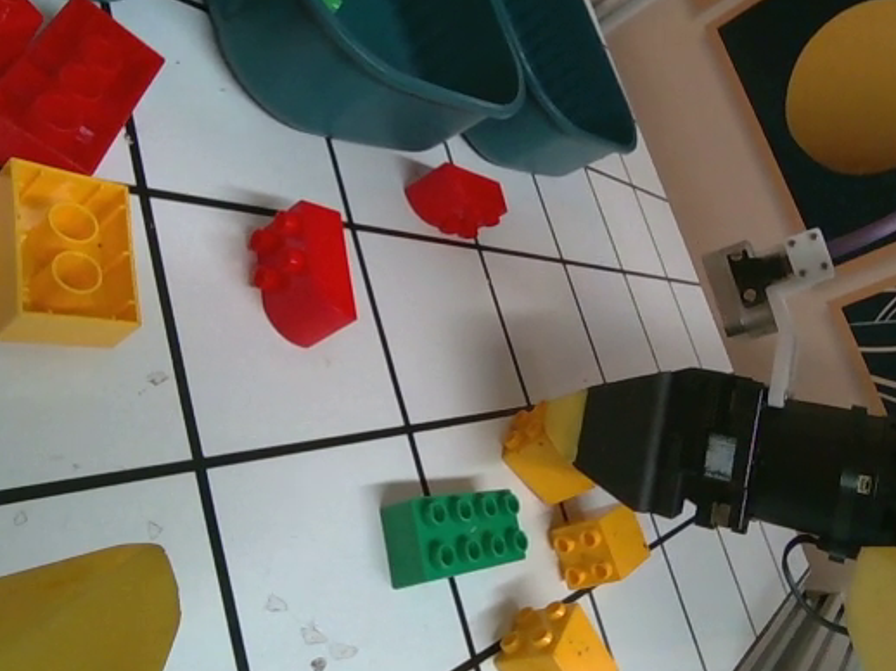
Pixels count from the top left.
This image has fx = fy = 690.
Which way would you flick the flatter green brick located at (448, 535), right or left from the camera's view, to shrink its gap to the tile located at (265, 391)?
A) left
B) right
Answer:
A
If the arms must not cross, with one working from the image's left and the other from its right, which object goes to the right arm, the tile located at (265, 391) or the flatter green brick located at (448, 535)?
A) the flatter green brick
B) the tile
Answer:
A
